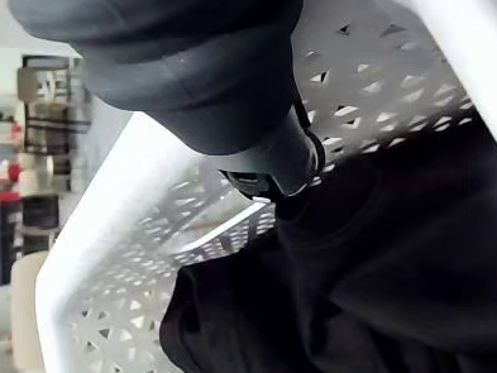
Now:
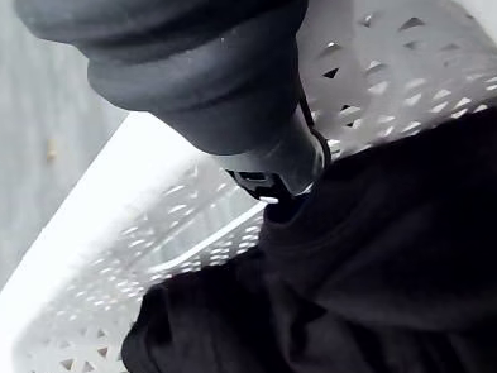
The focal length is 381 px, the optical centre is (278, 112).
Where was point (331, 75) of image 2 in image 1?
moved
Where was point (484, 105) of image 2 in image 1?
hidden
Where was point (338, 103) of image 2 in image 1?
moved
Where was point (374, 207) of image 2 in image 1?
moved
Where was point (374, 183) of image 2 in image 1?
moved
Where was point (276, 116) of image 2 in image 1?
on the gripper
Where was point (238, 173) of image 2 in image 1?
on the gripper
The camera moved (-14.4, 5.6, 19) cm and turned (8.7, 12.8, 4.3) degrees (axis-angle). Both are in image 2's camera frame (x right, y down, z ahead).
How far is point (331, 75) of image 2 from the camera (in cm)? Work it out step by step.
Match in image 1: it moved, so can't triangulate
Estimated depth ≈ 10.7 cm
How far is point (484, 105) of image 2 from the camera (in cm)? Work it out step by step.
Match in image 1: hidden, so can't triangulate
Estimated depth ≈ 14.5 cm
